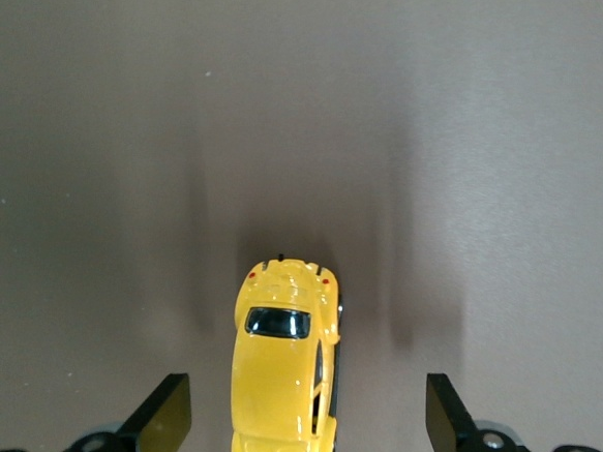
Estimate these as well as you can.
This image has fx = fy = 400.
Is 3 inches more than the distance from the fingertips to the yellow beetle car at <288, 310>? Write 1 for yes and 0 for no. 1
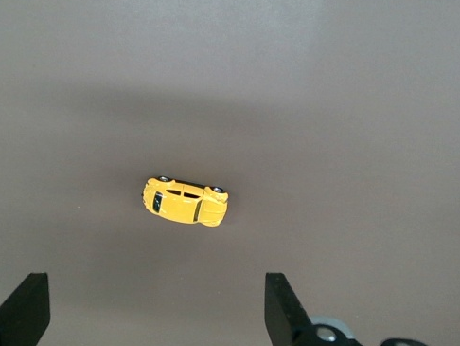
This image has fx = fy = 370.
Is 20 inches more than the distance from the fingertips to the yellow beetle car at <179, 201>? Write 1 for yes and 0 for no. 1
